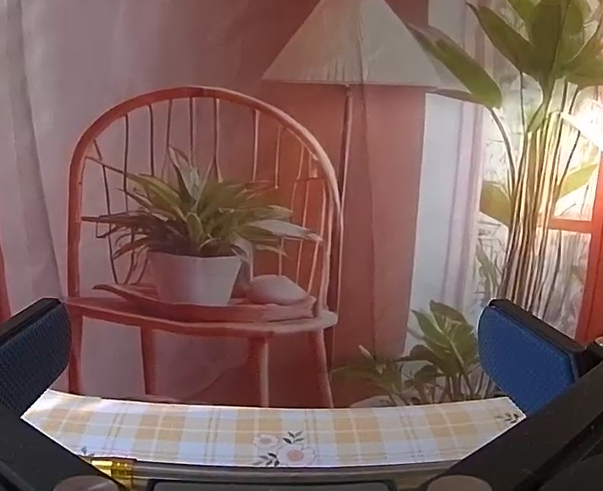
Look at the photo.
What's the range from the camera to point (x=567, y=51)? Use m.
0.792 m

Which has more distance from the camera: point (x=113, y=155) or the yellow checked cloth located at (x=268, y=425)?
point (x=113, y=155)

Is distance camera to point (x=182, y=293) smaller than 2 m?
yes

